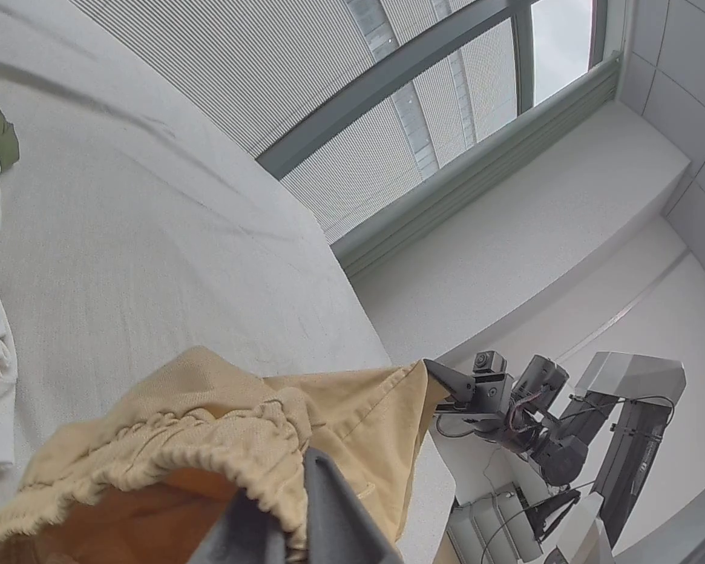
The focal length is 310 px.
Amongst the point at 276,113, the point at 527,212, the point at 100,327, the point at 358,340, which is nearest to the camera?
the point at 100,327

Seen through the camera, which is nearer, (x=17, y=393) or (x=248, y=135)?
(x=17, y=393)

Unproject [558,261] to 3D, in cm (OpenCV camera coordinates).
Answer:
(135.8, -13.4, 192.0)

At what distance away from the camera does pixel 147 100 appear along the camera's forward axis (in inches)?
21.90

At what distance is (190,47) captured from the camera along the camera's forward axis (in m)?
0.86

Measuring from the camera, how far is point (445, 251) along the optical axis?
2.17 meters

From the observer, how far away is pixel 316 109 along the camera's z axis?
1.36m

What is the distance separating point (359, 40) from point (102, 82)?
1157mm

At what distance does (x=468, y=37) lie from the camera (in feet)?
4.09

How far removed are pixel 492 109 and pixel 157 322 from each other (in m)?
2.14

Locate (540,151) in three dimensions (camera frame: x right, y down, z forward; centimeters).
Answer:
(139.5, -93.0, 208.2)

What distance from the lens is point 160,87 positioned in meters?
0.70

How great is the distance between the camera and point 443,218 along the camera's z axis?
2.17m

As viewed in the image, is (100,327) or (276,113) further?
(276,113)

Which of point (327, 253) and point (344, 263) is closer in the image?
point (327, 253)

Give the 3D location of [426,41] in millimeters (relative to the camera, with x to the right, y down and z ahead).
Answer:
(391, -1112, 1265)

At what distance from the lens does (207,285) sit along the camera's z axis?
397mm

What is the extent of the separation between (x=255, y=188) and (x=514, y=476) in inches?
107.06

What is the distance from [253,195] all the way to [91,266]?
666 millimetres

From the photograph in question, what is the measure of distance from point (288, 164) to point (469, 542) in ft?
8.91

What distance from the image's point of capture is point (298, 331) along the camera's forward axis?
585 millimetres

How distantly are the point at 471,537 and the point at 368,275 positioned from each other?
2.07 m

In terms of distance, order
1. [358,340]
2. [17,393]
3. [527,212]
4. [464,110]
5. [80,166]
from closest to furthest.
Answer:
[17,393] < [80,166] < [358,340] < [464,110] < [527,212]
